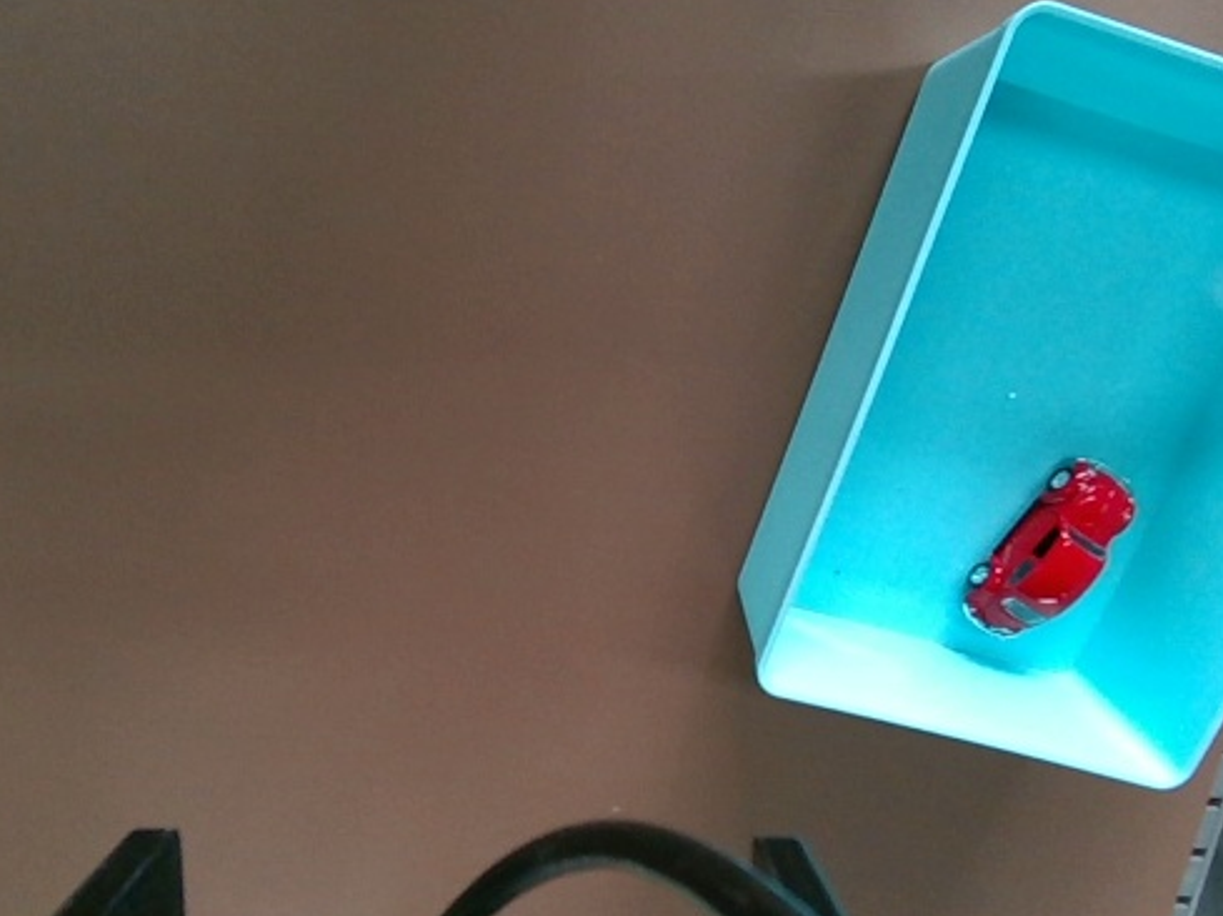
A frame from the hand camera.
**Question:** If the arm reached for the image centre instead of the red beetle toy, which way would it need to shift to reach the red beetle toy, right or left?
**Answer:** right

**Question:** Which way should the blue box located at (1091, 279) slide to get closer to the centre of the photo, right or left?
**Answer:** left

